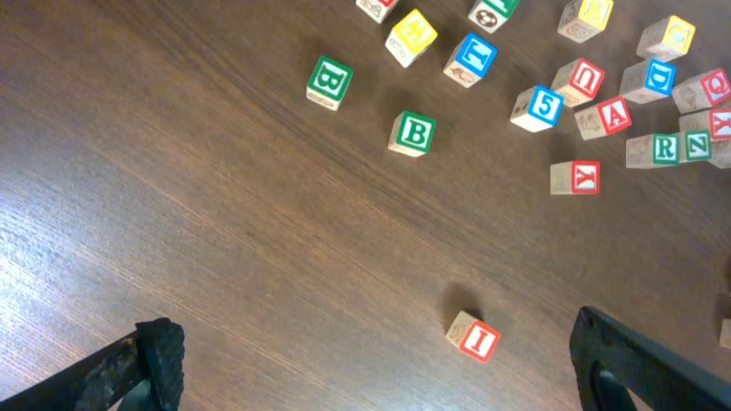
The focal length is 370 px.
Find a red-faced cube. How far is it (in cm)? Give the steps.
Position in the image: (473, 337)
Edge pixels: (464, 351), (482, 322)
Span in pixels = √((482 - 464)² + (351 - 322)²) = 34 px
Actual span ≈ 3.0 cm
Depth = focal length × actual span / span in pixels = 370 × 3.0 / 34 = 32.6 cm
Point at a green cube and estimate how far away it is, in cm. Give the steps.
Position in the image: (331, 78)
Edge pixels: (311, 74), (345, 91)
Span in pixels = √((345 - 311)² + (91 - 74)²) = 38 px
Actual span ≈ 3.1 cm
Depth = focal length × actual span / span in pixels = 370 × 3.1 / 38 = 30.2 cm
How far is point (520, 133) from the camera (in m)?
0.368
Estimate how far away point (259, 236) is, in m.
0.329
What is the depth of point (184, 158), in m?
0.319
